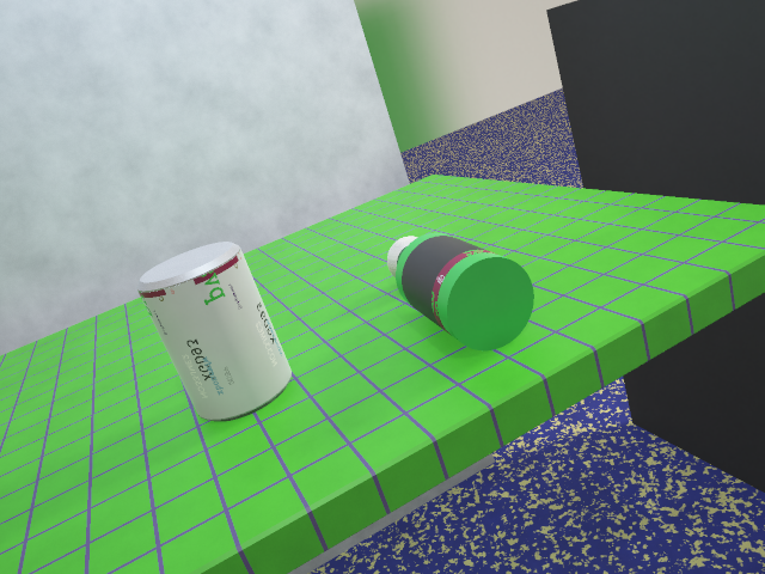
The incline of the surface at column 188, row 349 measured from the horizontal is 90 degrees.
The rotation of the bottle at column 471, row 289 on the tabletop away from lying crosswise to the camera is 71 degrees.
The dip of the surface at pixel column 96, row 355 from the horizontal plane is 0 degrees.
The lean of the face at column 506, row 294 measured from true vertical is 0 degrees.
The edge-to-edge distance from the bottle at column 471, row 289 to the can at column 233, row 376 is 10 cm.
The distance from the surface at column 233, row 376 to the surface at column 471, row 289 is 17 cm.
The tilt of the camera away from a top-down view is 70 degrees.
